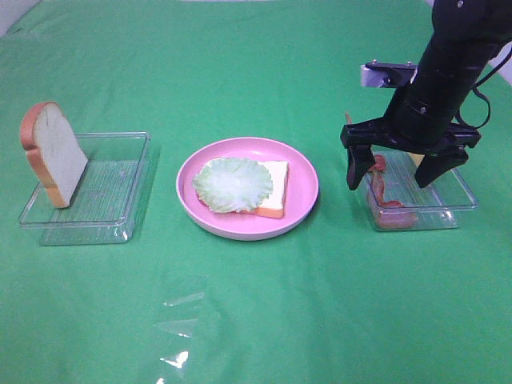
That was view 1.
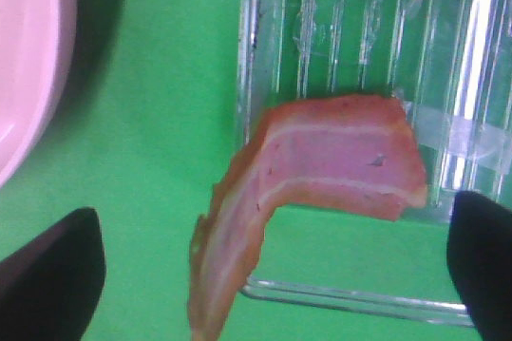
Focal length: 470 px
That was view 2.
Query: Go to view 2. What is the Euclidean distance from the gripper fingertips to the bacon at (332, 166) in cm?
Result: 6.9 centimetres
